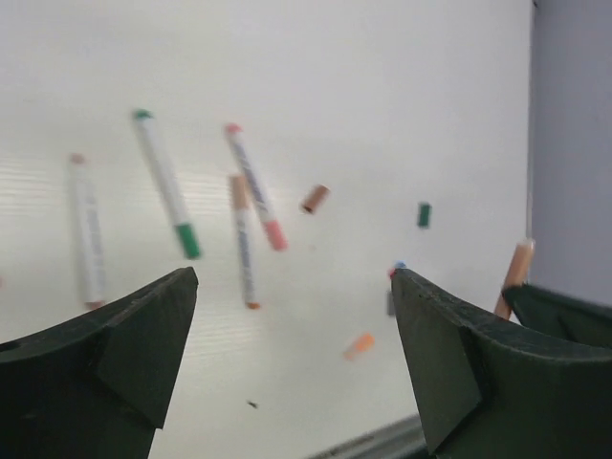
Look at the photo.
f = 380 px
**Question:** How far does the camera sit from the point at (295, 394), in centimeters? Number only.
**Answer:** 37.9

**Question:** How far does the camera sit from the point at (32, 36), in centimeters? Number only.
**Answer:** 24.9

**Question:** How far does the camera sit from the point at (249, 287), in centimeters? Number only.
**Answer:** 34.6

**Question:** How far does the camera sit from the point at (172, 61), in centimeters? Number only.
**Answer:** 30.2

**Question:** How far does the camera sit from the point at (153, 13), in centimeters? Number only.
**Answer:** 29.2

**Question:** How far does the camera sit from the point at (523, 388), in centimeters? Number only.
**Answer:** 6.1

